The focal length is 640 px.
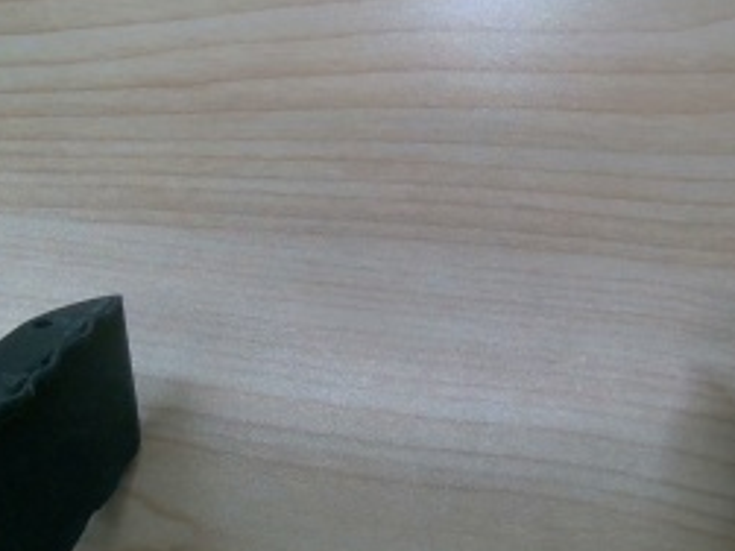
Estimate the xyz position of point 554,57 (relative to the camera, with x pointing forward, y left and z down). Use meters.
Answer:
(0.133, -0.040, -0.046)

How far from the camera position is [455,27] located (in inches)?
5.40

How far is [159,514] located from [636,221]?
93 millimetres

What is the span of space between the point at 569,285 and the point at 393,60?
0.199 ft

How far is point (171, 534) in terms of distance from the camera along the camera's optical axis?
0.093 meters

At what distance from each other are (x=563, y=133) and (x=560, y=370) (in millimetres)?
49

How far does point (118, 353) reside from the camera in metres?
0.080

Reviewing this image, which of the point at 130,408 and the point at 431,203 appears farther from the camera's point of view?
the point at 431,203

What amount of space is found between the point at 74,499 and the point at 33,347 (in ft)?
0.059

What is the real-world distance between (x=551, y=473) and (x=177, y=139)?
0.299ft

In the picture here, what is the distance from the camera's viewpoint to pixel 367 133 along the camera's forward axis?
12.5cm

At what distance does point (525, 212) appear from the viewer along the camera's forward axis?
0.115 meters

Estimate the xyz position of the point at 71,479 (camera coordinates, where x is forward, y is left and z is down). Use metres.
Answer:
(0.072, 0.033, 0.023)

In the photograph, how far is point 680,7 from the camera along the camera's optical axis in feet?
0.455

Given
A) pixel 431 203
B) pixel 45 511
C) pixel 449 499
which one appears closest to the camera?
pixel 45 511

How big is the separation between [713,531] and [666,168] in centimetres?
6.5

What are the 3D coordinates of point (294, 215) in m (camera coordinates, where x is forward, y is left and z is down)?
(0.117, 0.013, -0.011)

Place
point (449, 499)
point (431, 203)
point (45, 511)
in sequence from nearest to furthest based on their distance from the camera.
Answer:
point (45, 511) < point (449, 499) < point (431, 203)

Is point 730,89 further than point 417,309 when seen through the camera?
Yes

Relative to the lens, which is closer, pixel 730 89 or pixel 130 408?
pixel 130 408

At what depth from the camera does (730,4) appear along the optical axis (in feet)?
0.454

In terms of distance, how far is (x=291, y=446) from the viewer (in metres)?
0.098

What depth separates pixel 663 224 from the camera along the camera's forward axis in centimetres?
11.3
